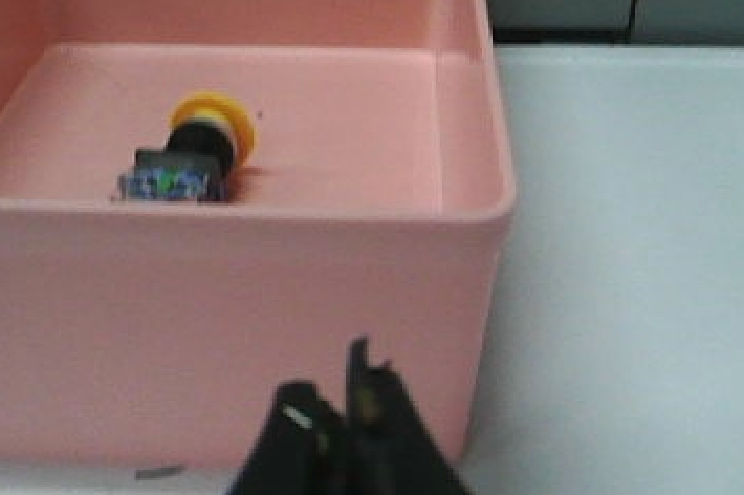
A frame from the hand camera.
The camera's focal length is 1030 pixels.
The lateral shift required before the jaws line up with the pink bin located at x=112, y=307 is 6.2 cm to the left.
From the viewpoint of this photo, the pink bin located at x=112, y=307 is 28.5 cm away.
